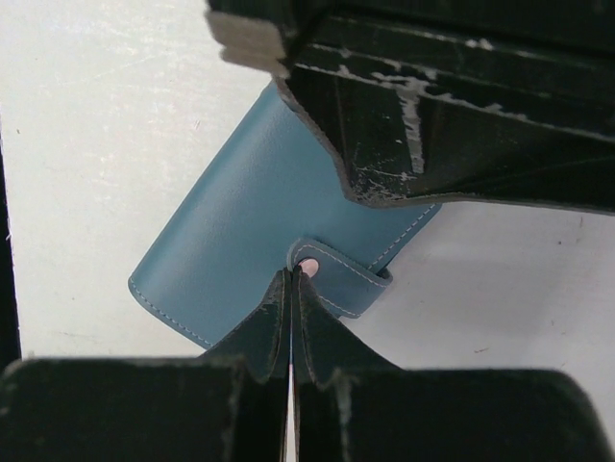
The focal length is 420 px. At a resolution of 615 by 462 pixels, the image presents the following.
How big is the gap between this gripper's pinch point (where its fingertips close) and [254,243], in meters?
0.019

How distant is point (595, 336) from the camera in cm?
19.2

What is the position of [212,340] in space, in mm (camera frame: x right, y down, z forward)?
(-38, 44, 167)

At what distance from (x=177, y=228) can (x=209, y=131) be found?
0.123ft

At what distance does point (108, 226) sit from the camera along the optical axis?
163 mm

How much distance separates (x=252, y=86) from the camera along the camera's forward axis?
14.5 centimetres

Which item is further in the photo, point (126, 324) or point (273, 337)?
point (126, 324)

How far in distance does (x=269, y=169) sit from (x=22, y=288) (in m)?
0.122

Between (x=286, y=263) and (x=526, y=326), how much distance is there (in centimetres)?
11.7

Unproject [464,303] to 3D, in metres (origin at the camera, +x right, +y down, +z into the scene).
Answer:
(0.069, 0.032, 0.183)

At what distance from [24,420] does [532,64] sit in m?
0.057

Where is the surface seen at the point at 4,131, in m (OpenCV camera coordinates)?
(-0.111, -0.037, 0.147)

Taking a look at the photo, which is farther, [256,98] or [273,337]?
[256,98]

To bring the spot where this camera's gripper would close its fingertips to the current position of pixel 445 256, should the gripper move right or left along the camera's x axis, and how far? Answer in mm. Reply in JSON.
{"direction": "right", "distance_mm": 63}

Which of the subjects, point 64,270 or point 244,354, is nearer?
point 244,354

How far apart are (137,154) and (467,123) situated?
0.393ft

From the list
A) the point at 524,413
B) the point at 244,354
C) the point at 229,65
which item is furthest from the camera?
the point at 229,65

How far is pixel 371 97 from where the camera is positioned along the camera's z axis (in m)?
0.080

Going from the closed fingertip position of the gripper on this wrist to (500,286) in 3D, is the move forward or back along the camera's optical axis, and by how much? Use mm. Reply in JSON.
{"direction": "forward", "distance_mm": 31}

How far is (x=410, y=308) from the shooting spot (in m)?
0.183

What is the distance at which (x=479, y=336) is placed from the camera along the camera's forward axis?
190 mm

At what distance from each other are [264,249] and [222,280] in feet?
0.069

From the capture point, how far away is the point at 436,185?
9.9 centimetres

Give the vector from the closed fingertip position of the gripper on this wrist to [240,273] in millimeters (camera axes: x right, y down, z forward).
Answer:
(-19, -1, 6)

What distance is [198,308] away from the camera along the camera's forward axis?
16.1 cm

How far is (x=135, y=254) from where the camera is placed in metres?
0.168

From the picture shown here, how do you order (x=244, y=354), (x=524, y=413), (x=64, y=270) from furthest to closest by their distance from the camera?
(x=64, y=270)
(x=244, y=354)
(x=524, y=413)
